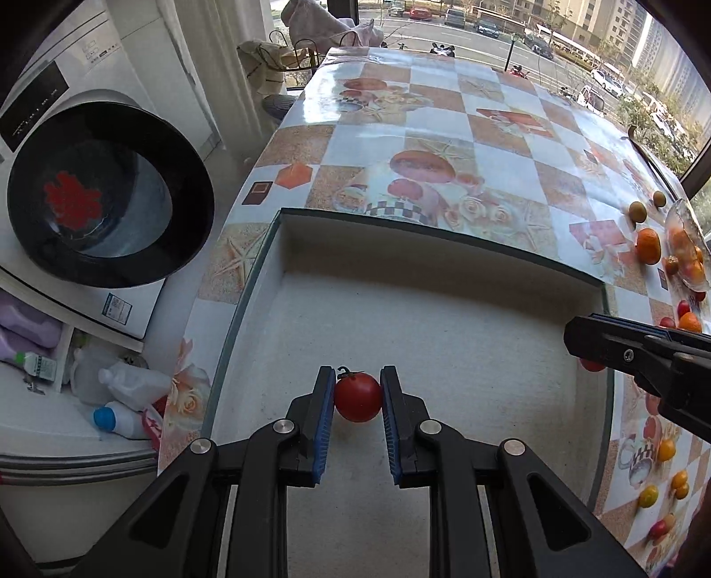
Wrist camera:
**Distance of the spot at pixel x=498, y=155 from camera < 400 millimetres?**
yes

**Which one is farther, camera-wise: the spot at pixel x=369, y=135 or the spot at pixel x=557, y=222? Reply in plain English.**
I'd go with the spot at pixel x=369, y=135.

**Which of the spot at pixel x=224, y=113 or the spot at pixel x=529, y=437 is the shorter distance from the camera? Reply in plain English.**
Closer: the spot at pixel x=529, y=437

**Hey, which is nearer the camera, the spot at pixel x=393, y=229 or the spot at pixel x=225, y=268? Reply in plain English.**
Looks like the spot at pixel x=393, y=229.

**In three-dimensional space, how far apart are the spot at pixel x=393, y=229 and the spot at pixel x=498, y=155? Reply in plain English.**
My estimate is 163 millimetres.

